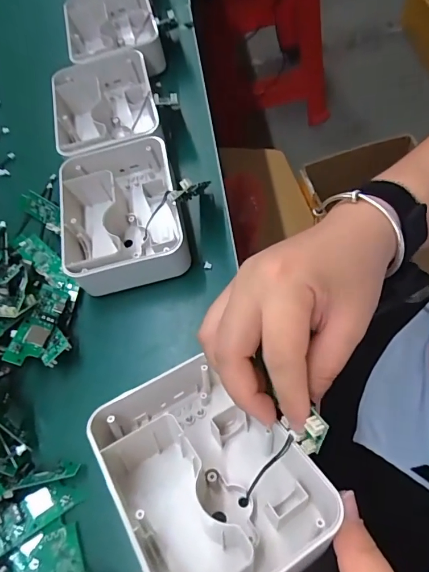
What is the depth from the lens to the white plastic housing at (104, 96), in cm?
41.2
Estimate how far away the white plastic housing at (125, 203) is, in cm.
35.4
